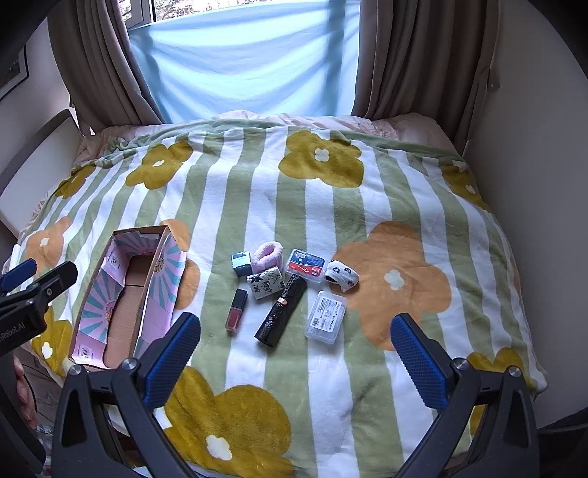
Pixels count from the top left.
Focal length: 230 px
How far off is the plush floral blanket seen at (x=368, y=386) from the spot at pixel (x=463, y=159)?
I'd say 0.870 metres.
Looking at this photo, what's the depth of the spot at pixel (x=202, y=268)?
Its depth is about 0.467 metres.
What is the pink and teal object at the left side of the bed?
An open cardboard box
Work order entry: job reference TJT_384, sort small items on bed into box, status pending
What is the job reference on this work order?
The job reference is TJT_384.
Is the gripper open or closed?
Open
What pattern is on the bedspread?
It has green and white stripes with large flowers on it.
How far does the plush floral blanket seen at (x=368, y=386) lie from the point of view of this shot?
That's 0.306 metres.
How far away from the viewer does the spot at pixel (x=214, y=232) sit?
I'd estimate 0.518 metres.
